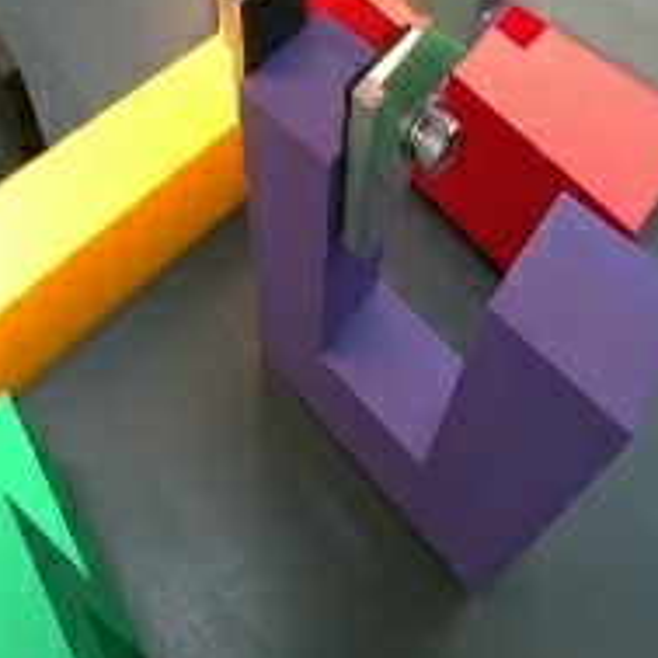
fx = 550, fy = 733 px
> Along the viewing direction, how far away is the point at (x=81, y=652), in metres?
0.087
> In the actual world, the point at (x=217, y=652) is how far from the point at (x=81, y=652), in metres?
0.092
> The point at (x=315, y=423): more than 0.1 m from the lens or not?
yes
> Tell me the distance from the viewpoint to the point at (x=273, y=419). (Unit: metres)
0.202
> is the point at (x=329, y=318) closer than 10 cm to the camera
no
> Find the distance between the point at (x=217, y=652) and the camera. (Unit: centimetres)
17.1
